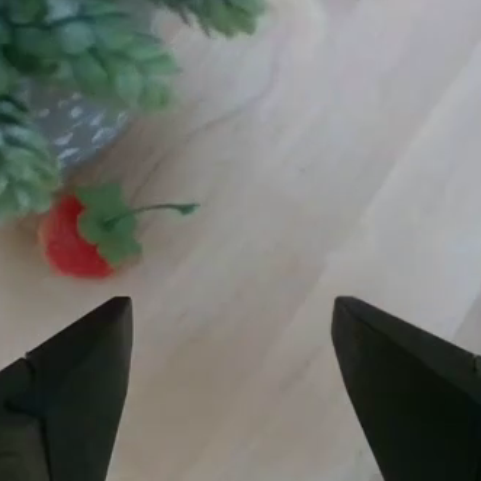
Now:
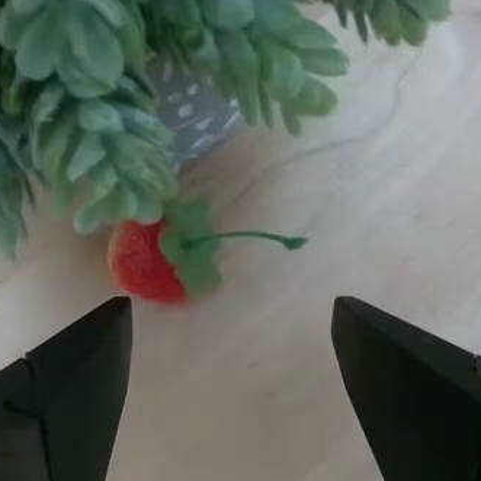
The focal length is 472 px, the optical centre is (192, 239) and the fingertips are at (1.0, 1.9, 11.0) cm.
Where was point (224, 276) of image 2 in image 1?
[144, 247]
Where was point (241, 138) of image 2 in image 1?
[143, 123]
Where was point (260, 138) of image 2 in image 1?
[162, 120]
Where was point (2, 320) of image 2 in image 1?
out of view
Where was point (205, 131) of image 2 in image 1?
[100, 126]
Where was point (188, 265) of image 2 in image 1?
[109, 242]
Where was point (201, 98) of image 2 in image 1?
[85, 100]
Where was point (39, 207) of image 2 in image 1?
out of view
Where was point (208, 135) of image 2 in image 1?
[104, 128]
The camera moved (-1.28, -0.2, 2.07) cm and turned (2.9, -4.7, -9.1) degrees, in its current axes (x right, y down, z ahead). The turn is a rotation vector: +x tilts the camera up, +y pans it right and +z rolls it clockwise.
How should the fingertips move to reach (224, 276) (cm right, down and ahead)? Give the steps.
Same point in image 1: (144, 247)
Lens distortion: small
Without the rotation = (144, 247) rotated by (-2.9, 4.7, 9.1) degrees = (180, 266)
Parallax in x = 180 - 224 = -44 px
Pixels from centre = 180 - 192 = -12 px
Depth = (focal length × move right - pixels from centre × move ahead) / parallax = (472 × (-1.28) - (-12) × 2.07) / (-44) = (-604.16 - (-24.84)) / (-44) = -579.32 / (-44) = 13.2 cm
Right of the camera = (x - centre x) × depth / focal length = (224 - 192) × 13.2 / 472 = 0.9 cm
Down from the camera = (y - centre y) × depth / focal length = (276 - 239) × 13.2 / 472 = 1.0 cm
From the fingertips = (right, down, depth) - fingertips = (0.9, 1.0, 13.2) - (1.0, 1.9, 11.0) = (-0.1, -0.9, 2.2) cm
Between the fingers? no
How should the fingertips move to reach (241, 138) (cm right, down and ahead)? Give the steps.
Same point in image 1: (143, 123)
Lens distortion: small
Without the rotation = (143, 123) rotated by (-2.9, 4.7, 9.1) degrees = (199, 145)
Parallax in x = 199 - 241 = -42 px
Pixels from centre = 199 - 192 = 7 px
Depth = (focal length × move right - pixels from centre × move ahead) / parallax = (472 × (-1.28) - 7 × 2.07) / (-42) = (-604.16 - 14.49) / (-42) = -618.65 / (-42) = 14.7 cm
Right of the camera = (x - centre x) × depth / focal length = (241 - 192) × 14.7 / 472 = 1.5 cm
Down from the camera = (y - centre y) × depth / focal length = (138 - 239) × 14.7 / 472 = -3.1 cm
From the fingertips = (right, down, depth) - fingertips = (1.5, -3.1, 14.7) - (1.0, 1.9, 11.0) = (0.5, -5.0, 3.7) cm
Between the fingers? no
